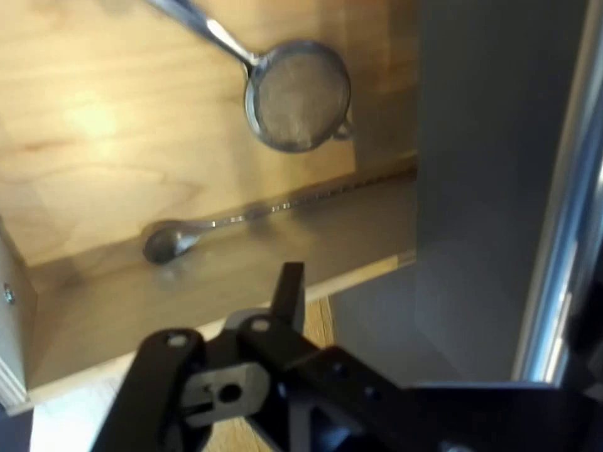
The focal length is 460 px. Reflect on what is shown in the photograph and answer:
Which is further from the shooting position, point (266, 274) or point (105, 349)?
point (266, 274)

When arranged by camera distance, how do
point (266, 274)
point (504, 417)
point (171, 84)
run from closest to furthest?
1. point (504, 417)
2. point (171, 84)
3. point (266, 274)

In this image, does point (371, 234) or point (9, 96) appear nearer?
point (9, 96)

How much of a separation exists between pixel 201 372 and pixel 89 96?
0.219 meters

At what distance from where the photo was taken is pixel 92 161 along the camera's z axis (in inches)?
11.36

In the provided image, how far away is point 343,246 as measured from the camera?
0.324 metres

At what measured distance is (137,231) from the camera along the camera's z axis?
32.1 centimetres

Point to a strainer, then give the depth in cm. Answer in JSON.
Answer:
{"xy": [299, 94], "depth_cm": 31.3}

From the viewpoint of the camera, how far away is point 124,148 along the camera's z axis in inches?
11.48

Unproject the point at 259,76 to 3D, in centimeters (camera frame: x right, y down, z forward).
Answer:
(-2.6, -9.5, 29.7)

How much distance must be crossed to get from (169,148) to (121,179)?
36 millimetres

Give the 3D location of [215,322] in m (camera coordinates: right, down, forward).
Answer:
(-0.050, 0.057, 0.277)

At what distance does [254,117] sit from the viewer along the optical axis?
0.309 metres

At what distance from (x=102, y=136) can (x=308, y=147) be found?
0.434 feet

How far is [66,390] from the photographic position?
0.833 ft

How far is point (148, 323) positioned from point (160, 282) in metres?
0.038

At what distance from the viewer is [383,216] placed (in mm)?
350

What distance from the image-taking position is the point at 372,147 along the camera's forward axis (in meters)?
0.359

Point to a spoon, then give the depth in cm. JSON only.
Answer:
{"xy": [168, 243], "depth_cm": 32.5}
